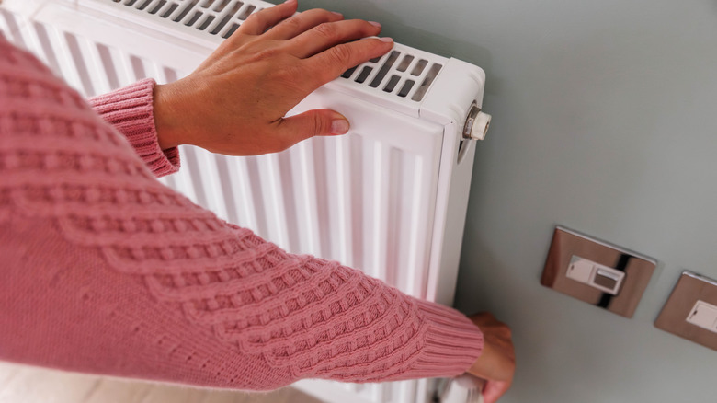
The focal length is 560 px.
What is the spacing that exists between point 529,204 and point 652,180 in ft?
0.45

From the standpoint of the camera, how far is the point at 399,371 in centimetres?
55

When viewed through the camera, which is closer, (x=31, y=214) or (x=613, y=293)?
(x=31, y=214)

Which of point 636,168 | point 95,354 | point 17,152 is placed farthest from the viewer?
point 636,168

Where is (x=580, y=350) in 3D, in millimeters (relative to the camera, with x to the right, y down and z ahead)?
(304, 203, 762)

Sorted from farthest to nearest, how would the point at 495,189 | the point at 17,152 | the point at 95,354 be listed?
the point at 495,189, the point at 95,354, the point at 17,152

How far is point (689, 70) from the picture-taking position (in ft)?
1.51

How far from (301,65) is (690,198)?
1.28ft

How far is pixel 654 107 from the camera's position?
50 centimetres

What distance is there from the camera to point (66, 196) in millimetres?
308

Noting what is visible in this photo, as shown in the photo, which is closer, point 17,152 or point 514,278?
point 17,152

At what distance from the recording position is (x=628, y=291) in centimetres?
65

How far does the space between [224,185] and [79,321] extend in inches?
15.4

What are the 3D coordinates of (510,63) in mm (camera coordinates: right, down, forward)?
(146, -132, 535)

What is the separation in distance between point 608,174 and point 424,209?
19 centimetres

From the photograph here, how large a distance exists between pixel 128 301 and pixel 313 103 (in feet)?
0.87

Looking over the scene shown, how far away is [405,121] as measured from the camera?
0.49 meters

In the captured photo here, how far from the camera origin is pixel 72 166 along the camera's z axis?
0.31 meters

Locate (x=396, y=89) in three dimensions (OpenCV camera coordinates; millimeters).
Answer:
(34, -101, 502)

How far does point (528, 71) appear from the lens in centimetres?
53

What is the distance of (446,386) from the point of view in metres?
0.86

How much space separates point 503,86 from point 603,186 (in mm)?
151

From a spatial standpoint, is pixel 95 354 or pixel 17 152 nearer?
pixel 17 152
